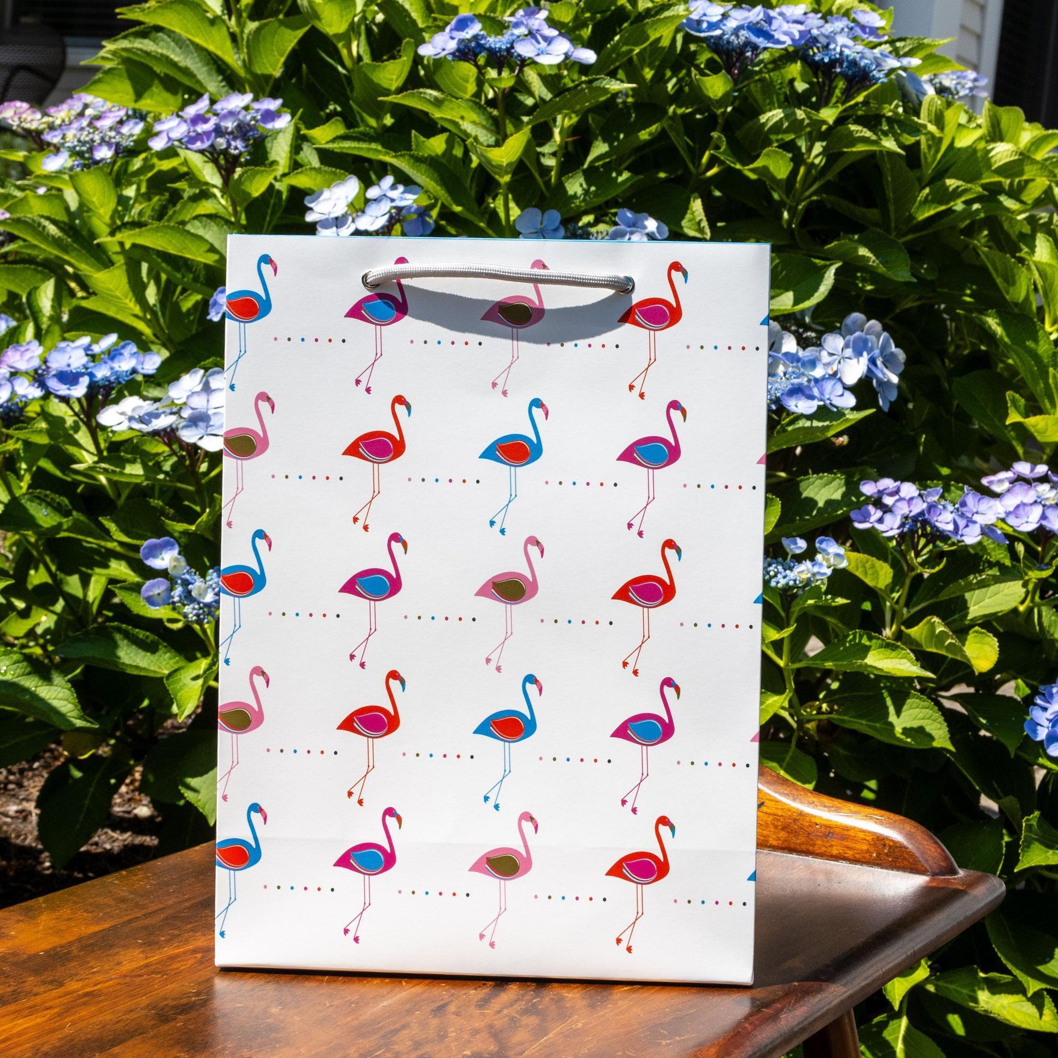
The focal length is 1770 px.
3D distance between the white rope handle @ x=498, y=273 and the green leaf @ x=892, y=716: 55.7cm.
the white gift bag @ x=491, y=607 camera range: 77.9cm.
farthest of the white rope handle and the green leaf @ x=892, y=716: The green leaf.
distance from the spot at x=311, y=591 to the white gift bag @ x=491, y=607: 8.0cm.
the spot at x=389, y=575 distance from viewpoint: 78.0cm.
